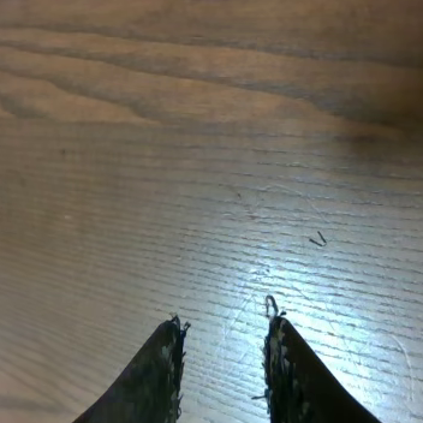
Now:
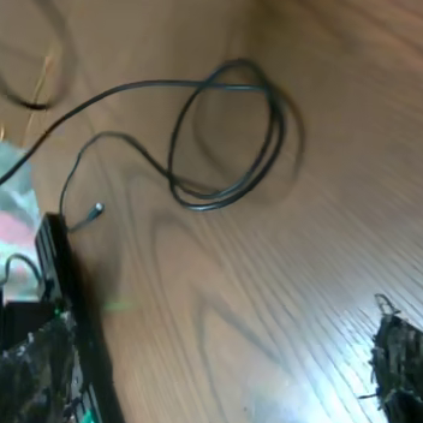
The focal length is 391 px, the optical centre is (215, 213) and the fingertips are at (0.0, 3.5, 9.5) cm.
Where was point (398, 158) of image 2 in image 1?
[15, 182]
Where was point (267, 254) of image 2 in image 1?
out of view
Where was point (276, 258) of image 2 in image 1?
[2, 324]
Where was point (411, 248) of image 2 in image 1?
[67, 248]
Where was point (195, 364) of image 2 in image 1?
out of view
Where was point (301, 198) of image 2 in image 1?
out of view
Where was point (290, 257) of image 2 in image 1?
[10, 316]
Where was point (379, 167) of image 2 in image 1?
[9, 198]
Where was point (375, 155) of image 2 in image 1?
[1, 189]
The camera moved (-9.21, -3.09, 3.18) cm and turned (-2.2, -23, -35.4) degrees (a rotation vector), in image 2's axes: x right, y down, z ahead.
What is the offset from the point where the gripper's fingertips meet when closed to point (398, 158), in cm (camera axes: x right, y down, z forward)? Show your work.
Match in image 1: (15, 182)
Lens distortion: small
Corrected for the turn = (15, 182) rotated by (2.2, 23, 35.4) degrees = (230, 115)
Disparity in x = 230 - 398 = -168 px
Pixels from centre = 230 - 215 = 15 px
Depth = (focal length · move right - pixels from centre · move ahead) / disparity = (391 · (-9.21) - 15 · 3.18) / (-168) = (-3601.11 - 47.7) / (-168) = -3648.81 / (-168) = 21.7 cm
Right of the camera = (x - centre x) · depth / focal length = (398 - 215) · 21.7 / 391 = 10.2 cm
Down from the camera = (y - centre y) · depth / focal length = (158 - 213) · 21.7 / 391 = -3.1 cm
Offset = (right, down, depth) - fingertips = (10.2, -3.1, 21.7) - (0.0, 3.5, 9.5) = (10.2, -6.6, 12.2) cm
Between the fingers? no
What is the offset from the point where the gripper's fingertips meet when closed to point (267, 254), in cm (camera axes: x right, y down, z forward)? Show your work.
Match in image 1: out of view, so can't triangulate
Estimated depth ≈ 27.6 cm
Right of the camera = (x - centre x) · depth / focal length = (267 - 215) · 27.6 / 391 = 3.7 cm
Down from the camera = (y - centre y) · depth / focal length = (254 - 213) · 27.6 / 391 = 2.9 cm
Offset = (right, down, depth) - fingertips = (3.7, 2.9, 27.6) - (0.0, 3.5, 9.5) = (3.7, -0.6, 18.1) cm
Between the fingers? no
